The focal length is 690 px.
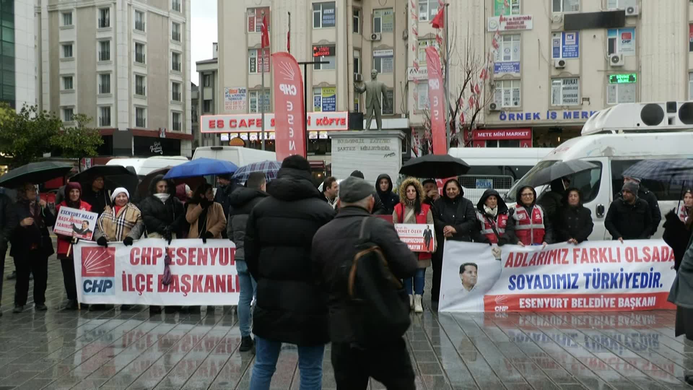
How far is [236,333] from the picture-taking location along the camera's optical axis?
26.0 ft

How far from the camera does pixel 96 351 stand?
702 cm

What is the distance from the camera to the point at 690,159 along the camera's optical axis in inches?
421

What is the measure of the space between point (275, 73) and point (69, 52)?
49.8 meters

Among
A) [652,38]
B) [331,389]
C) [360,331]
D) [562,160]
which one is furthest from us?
[652,38]

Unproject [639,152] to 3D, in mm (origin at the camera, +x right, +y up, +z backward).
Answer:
(5253, 766, -12281)

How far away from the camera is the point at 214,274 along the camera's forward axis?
30.7 ft

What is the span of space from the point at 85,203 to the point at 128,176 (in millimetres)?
4579

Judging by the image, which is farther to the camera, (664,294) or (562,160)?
(562,160)

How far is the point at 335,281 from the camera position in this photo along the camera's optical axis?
400cm

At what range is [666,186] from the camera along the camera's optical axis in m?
12.4

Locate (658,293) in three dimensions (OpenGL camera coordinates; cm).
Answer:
(417, -131, -916)

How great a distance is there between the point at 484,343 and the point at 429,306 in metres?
2.45

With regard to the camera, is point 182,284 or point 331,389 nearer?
point 331,389

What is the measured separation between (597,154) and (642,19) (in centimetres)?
2908

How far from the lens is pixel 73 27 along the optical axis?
197ft

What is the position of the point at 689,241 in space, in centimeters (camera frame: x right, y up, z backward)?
(325, -44, -649)

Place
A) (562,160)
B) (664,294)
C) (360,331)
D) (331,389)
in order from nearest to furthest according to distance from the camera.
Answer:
(360,331)
(331,389)
(664,294)
(562,160)

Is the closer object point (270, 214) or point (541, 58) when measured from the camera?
point (270, 214)

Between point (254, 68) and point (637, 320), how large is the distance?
125 ft

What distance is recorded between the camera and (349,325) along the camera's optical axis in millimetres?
3922

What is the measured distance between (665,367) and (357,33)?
1555 inches

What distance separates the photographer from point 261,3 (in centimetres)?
4325
